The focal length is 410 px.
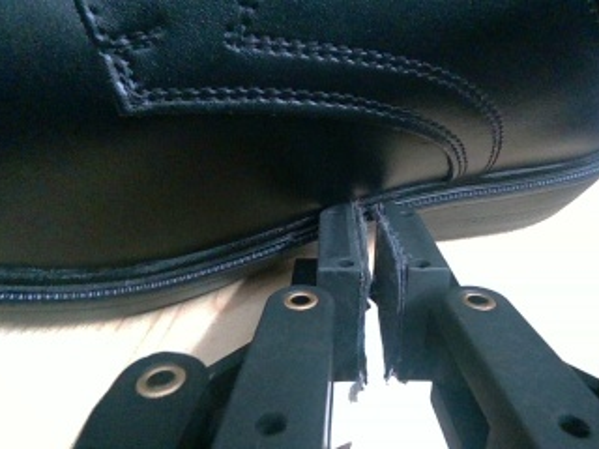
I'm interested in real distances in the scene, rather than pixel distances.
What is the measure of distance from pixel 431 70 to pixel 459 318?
0.170ft

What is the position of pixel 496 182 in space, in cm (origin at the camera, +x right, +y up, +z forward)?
(6.3, 1.3, 12.5)

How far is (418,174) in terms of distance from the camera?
0.11m

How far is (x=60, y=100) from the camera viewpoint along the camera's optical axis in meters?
0.08

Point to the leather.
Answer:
[212, 113]

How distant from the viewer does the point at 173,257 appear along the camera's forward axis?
10.4cm

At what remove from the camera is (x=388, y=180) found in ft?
0.35

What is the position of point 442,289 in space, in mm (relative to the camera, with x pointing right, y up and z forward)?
(28, -13, 78)

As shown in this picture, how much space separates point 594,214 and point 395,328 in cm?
13.4

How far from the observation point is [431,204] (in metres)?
0.12

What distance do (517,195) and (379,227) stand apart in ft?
0.19

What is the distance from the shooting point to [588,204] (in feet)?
0.54

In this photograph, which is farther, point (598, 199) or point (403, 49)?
point (598, 199)

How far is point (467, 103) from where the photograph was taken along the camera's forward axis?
0.09m

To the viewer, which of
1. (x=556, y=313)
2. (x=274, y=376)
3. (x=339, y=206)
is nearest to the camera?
(x=274, y=376)

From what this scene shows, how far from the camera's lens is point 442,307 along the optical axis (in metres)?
0.07

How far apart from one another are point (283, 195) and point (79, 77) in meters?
0.05

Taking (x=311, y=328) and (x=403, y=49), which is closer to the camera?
(x=311, y=328)
